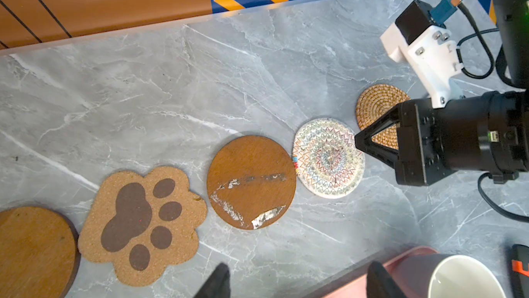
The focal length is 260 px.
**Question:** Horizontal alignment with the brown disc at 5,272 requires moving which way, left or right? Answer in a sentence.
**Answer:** With respect to the fingers, the brown disc at 5,272 is located on the left.

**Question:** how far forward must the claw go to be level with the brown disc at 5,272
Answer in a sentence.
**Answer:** Measured along the approach axis, the fingertips are short of the brown disc at 5,272 by 107 millimeters.

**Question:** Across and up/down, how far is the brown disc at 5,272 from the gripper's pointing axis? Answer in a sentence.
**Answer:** Aligning the claw with the brown disc at 5,272 in the tool frame takes 279 millimeters left and 138 millimeters down.

